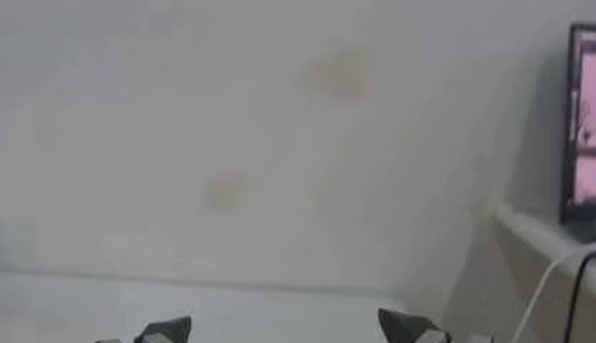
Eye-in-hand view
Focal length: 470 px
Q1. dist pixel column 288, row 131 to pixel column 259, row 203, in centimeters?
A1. 11.0

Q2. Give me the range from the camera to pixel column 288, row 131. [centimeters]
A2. 64.6

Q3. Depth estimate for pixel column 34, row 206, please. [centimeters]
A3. 64.6

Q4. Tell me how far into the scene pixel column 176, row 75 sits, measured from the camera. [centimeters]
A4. 61.9

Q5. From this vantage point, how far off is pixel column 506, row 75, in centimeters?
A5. 65.0

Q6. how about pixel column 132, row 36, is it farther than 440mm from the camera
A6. Yes.

